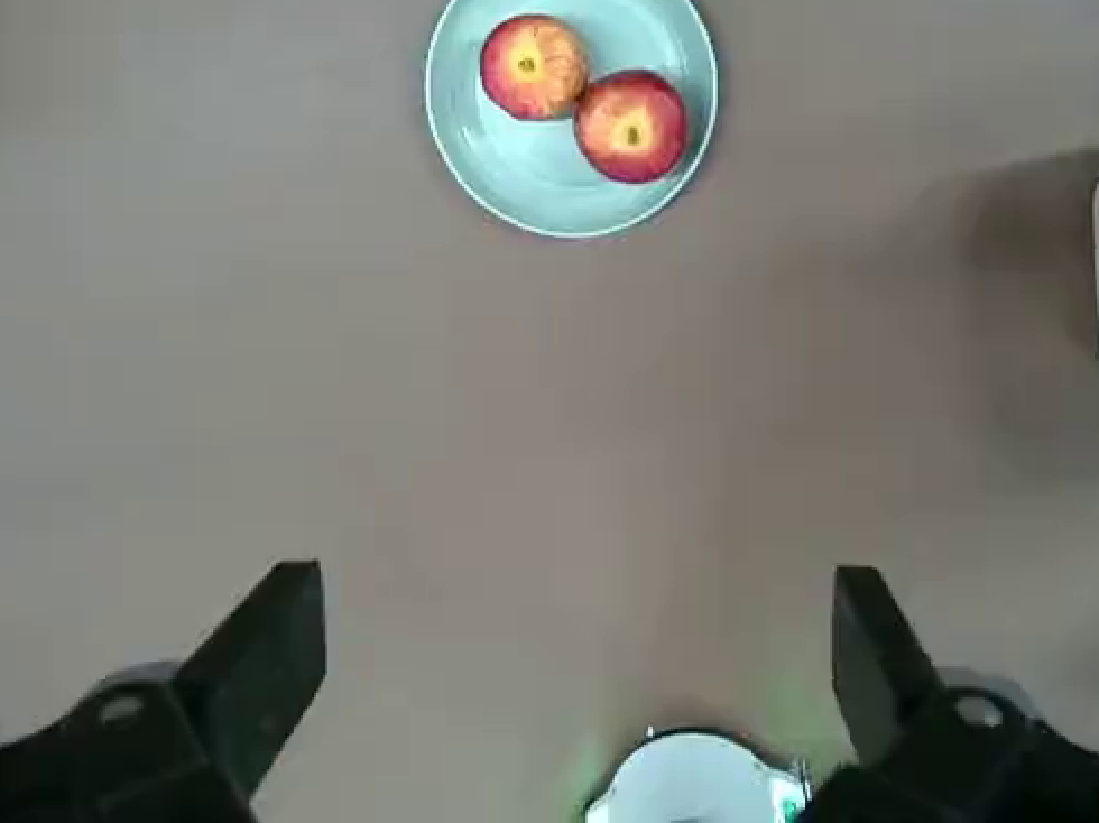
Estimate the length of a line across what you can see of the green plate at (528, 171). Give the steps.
Physical size ≈ 19.9 cm
Edges: (425, 87), (716, 87)
Size in the image = 716 - 425 = 291 px
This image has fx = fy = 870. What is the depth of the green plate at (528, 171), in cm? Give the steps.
Distance = focal length · physical size / size in the image = 870 · 19.9 / 291 = 59.5 cm
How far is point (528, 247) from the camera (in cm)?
64.0
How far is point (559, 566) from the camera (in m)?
0.699
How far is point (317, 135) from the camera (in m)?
0.623
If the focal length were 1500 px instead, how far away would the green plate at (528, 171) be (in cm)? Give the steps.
Distance = focal length · physical size / size in the image = 1500 · 19.9 / 291 = 102.6 cm
